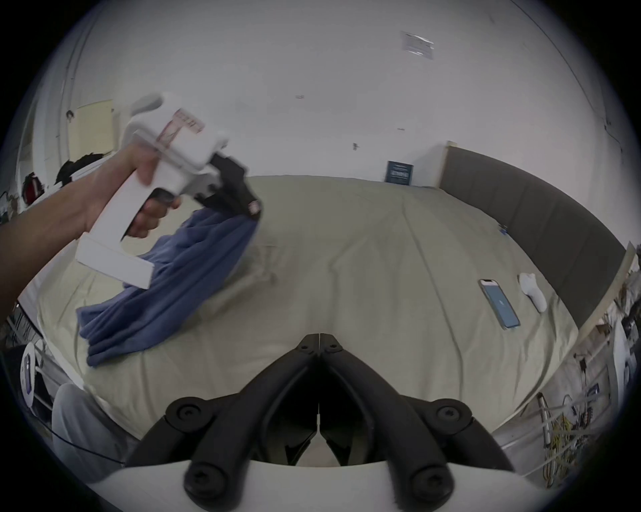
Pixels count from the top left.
Measure the spot at (x=257, y=156) to the spot at (x=444, y=126), straight line. Report lengths in mm.
=> Straight line: 1206 mm.
Measure the spot at (x=272, y=304) to the spot at (x=352, y=153), straight line. Report lengths in mm.
=> Straight line: 1027 mm.
Measure the spot at (x=182, y=220) to the spot at (x=390, y=269), straight line. Report lengths in mm.
=> Straight line: 603 mm.
